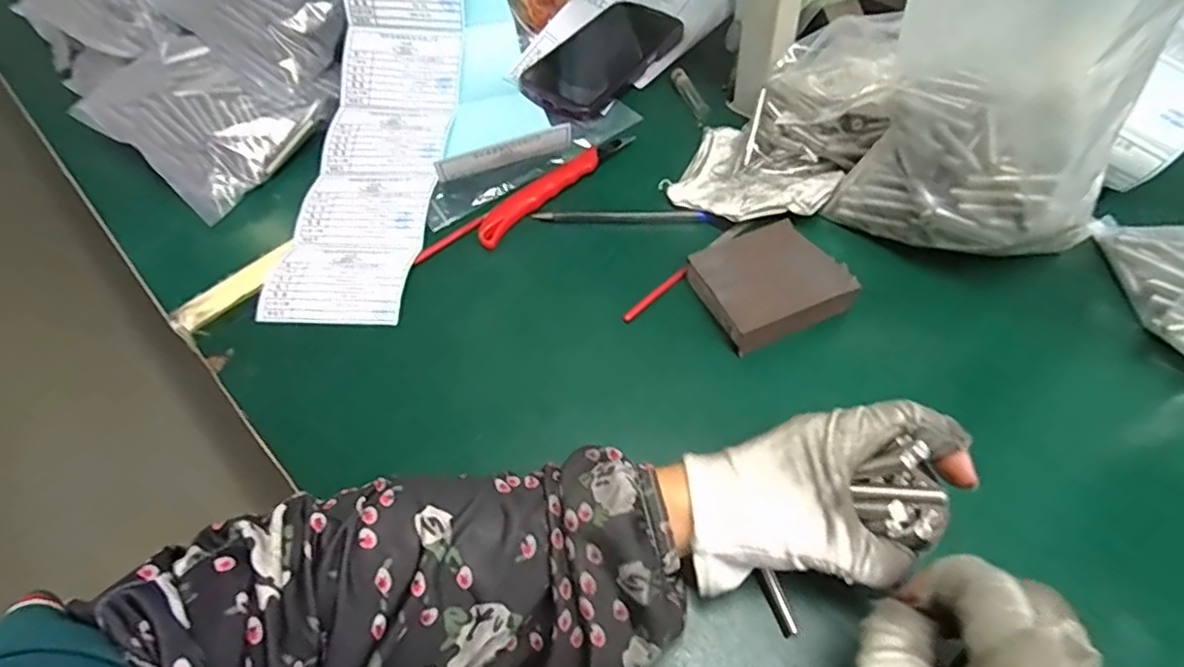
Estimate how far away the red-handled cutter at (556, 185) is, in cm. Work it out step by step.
Edge pixels: (485, 248), (631, 136)
True size parallel to the image plane ~ 14.0 cm
Apparent size = sqrt((631 - 485)**2 + (248 - 136)**2) = 184 px
Focal length ~ 620 px
Depth = focal length * true size / apparent size = 620 * 14.0 / 184 = 47.2 cm
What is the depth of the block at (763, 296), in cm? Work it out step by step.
Edge pixels: (716, 321), (846, 266)
True size parallel to the image plane ~ 8.9 cm
Apparent size = sqrt((846 - 716)**2 + (321 - 266)**2) = 141 px
Depth = focal length * true size / apparent size = 620 * 8.9 / 141 = 39.1 cm
